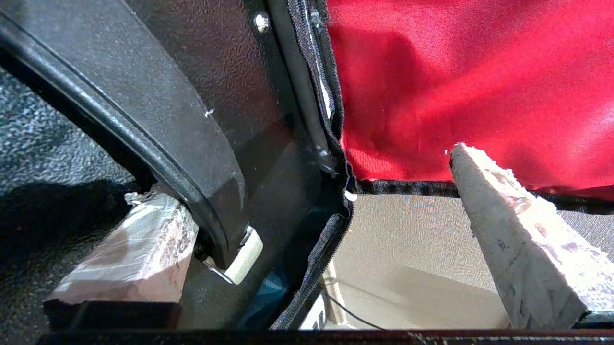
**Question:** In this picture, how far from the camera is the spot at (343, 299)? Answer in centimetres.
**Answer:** 58.2 cm

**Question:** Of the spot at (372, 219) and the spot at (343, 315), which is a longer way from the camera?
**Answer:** The spot at (343, 315)

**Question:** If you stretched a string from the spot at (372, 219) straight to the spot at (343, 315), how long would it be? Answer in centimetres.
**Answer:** 38.7 cm

